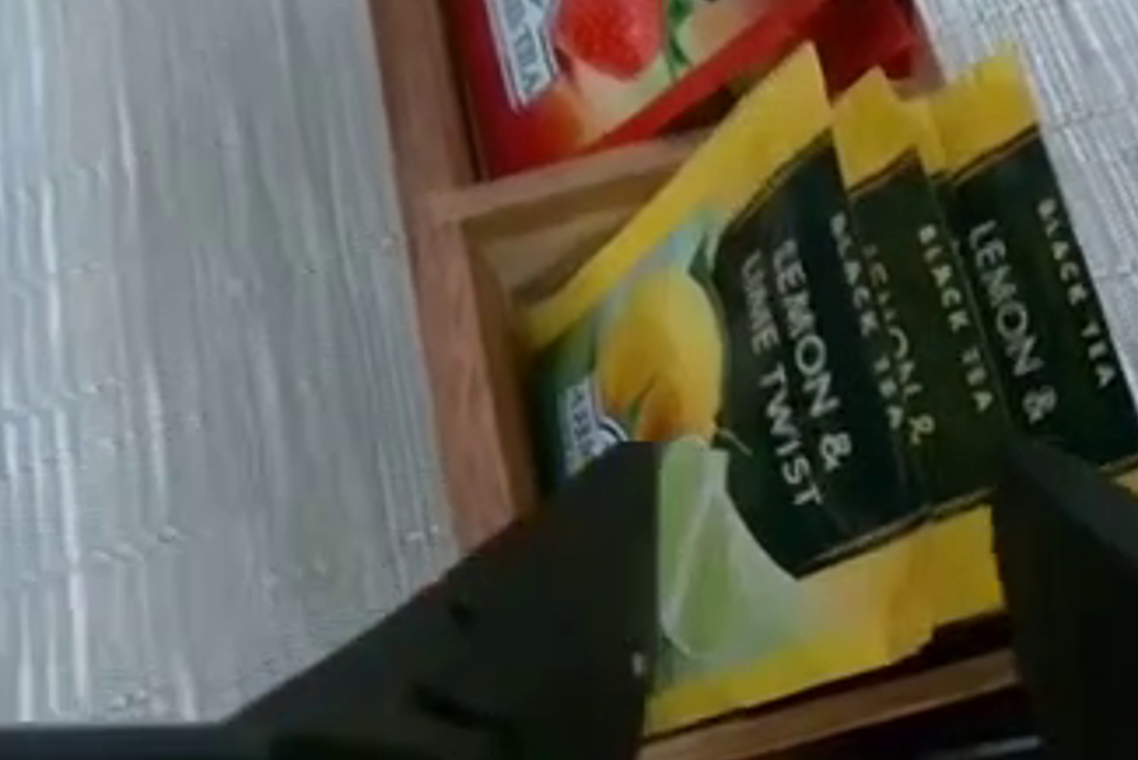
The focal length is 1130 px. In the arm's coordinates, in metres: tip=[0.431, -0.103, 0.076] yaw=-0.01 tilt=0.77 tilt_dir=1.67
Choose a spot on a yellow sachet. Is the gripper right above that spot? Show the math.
Yellow sachet: pixel (754, 415)
Where the gripper would land: (846, 532)
Error right in the picture: about -0.011 m
Error up in the picture: about 0.015 m
Picture right, in the arm's axes = (cos(yaw), sin(yaw)) = (cos(-0.01), sin(-0.01)) = (1.000, -0.010)
Picture up, in the arm's axes = (-sin(yaw), cos(yaw)) = (0.010, 1.000)
Move = error right * picture right + error up * picture up = -0.011 * (1.000, -0.010) + 0.015 * (0.010, 1.000) = (-0.011, 0.015) m
Goal = tip + move = (0.431, -0.103) + (-0.011, 0.015) = (0.420, -0.088) m
Distance to move = sqrt((-0.011)^2 + 0.015^2) = 0.019 m
Lined up (within 0.02 m)? 0.019 < 0.02, so yes
